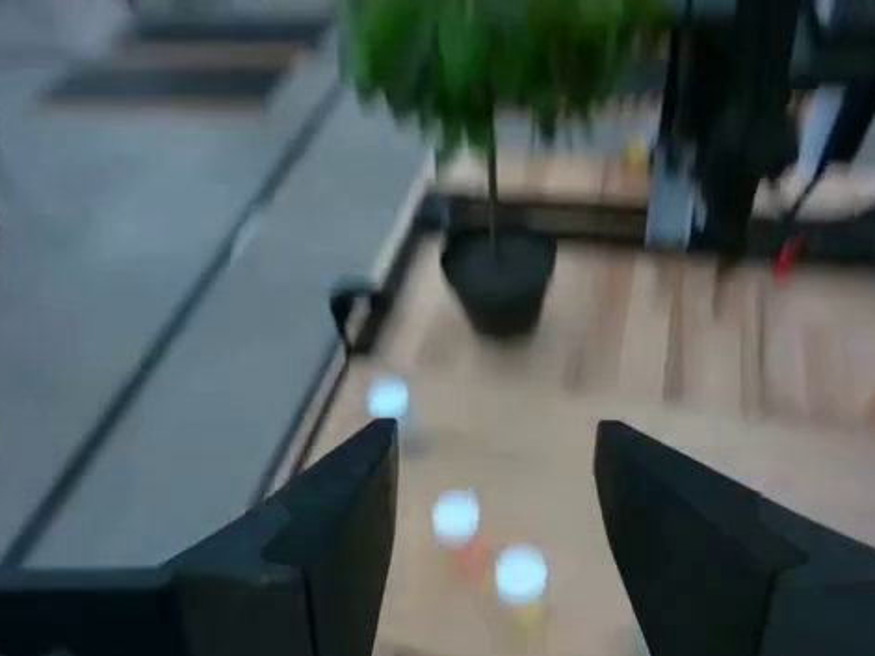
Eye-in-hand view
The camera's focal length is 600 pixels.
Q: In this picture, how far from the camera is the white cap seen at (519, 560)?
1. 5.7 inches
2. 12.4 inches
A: 2. 12.4 inches
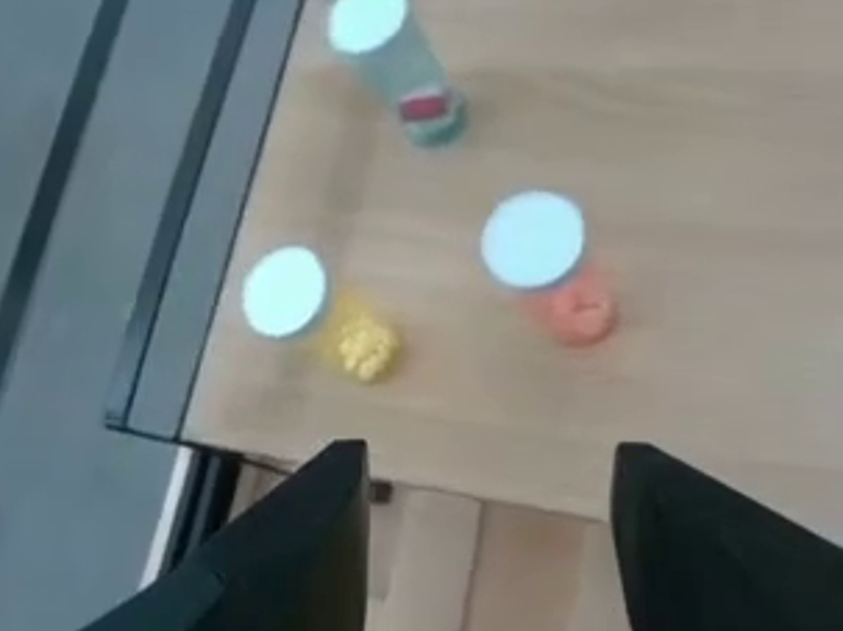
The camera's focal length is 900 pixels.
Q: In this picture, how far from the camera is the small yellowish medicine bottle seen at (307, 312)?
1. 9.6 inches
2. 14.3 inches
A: 1. 9.6 inches
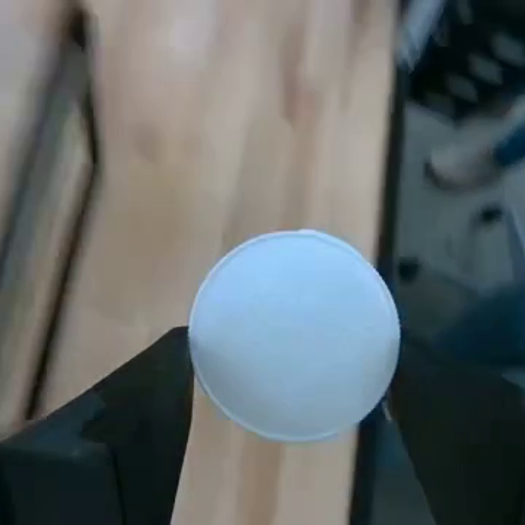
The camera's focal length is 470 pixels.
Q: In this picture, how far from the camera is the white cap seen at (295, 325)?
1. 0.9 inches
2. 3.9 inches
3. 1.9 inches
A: 2. 3.9 inches
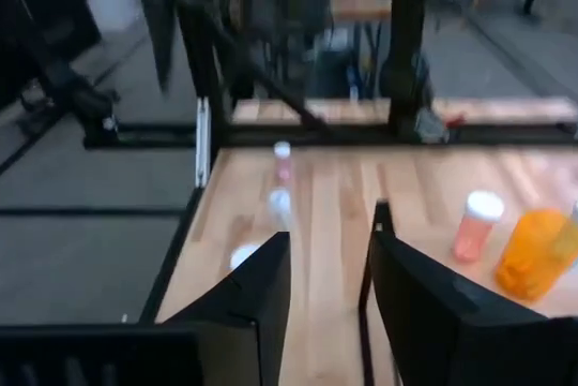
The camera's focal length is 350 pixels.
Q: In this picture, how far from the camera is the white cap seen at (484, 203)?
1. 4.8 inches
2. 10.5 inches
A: 2. 10.5 inches
